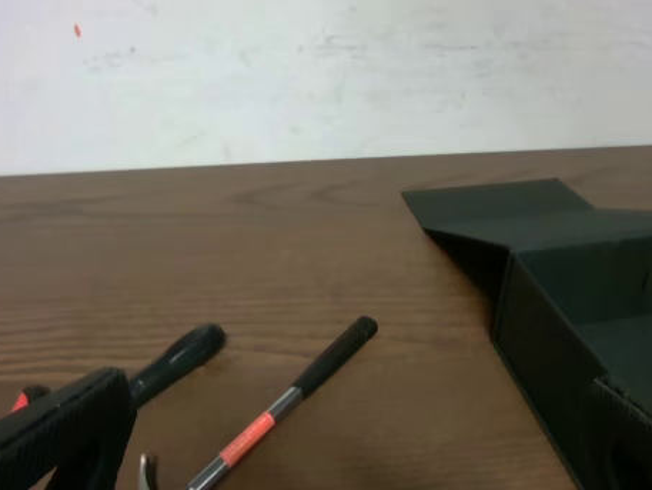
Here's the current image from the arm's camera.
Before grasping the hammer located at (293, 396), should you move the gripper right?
No

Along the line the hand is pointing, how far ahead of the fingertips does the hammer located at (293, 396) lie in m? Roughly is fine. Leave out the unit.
0.14

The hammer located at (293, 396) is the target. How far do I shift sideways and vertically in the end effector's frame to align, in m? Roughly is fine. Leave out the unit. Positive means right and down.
(-0.04, 0.14)

